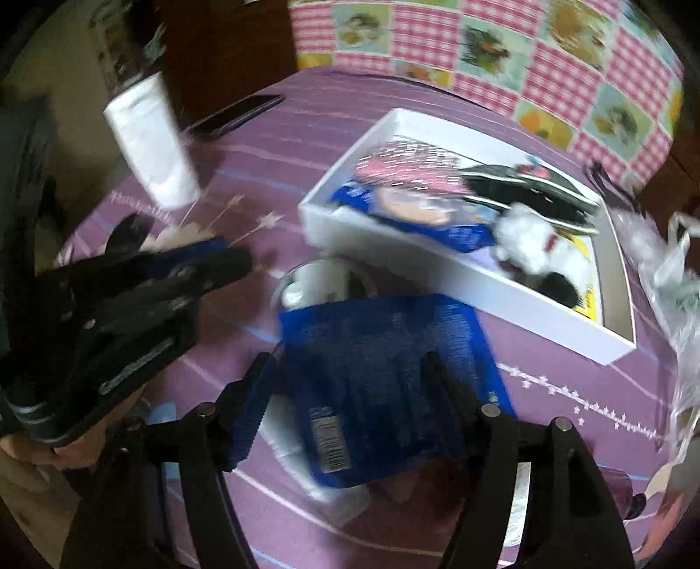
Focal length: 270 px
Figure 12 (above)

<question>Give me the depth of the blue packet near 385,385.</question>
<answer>13.0 centimetres</answer>
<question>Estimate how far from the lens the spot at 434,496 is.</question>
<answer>11.0 centimetres</answer>
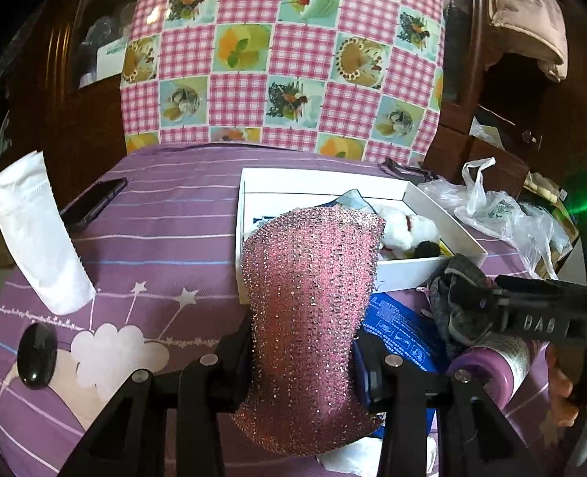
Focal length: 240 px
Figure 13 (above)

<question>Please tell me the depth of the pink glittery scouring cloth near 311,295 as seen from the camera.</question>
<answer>8.0 centimetres</answer>
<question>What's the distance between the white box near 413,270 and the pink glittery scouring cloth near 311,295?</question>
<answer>14.6 centimetres</answer>
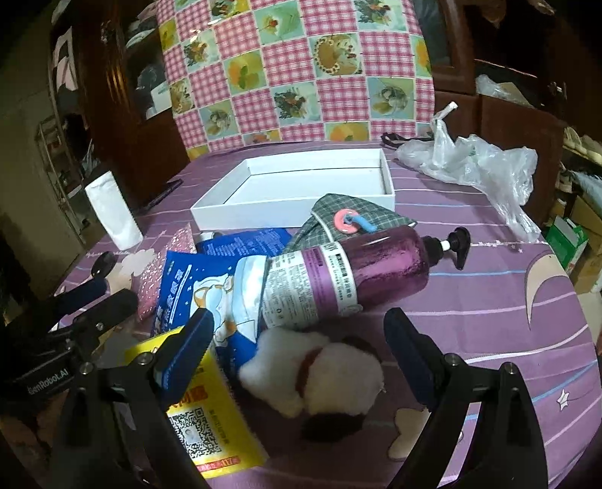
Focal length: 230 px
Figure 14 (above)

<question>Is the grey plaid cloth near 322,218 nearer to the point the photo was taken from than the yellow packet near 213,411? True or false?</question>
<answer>false</answer>
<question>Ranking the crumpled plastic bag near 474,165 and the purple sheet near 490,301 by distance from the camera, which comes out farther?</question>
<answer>the crumpled plastic bag</answer>
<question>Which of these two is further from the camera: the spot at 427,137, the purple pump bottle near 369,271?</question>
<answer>the spot at 427,137</answer>
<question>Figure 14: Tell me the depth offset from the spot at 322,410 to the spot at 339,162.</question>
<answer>30.6 centimetres</answer>
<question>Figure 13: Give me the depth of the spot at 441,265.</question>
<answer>19.4 centimetres</answer>
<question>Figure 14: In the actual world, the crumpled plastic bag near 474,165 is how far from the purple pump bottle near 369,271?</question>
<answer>23.3 centimetres</answer>
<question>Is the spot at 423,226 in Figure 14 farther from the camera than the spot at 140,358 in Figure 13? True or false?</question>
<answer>true</answer>
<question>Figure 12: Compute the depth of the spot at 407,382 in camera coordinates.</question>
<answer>13.2 centimetres</answer>
